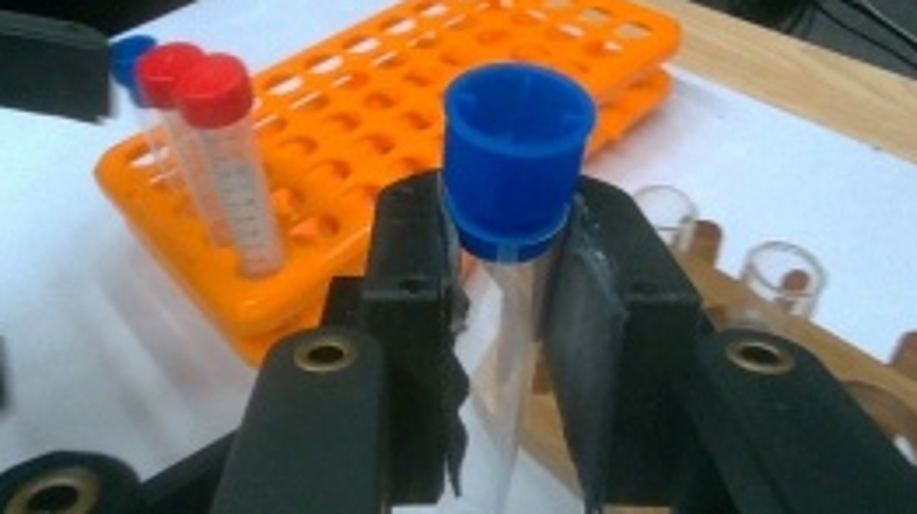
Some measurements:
Of the blue-capped tube at 519,110 and the orange rack at 348,110, the camera is closer to the blue-capped tube.
The camera is separated from the red cap at 215,89 by 20 cm.
The real-world width of the red cap at 215,89 is close to 2 cm.
